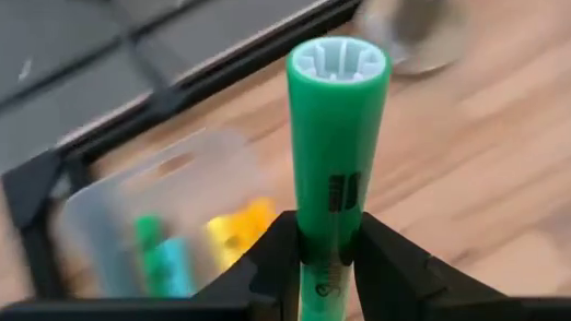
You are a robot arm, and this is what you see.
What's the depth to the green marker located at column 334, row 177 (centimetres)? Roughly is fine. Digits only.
7
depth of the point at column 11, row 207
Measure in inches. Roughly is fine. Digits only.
13
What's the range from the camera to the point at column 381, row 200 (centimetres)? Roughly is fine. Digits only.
29
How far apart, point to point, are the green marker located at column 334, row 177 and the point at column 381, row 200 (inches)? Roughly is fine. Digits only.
9
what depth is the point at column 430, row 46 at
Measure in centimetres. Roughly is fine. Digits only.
32
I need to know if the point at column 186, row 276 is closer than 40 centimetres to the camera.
Yes
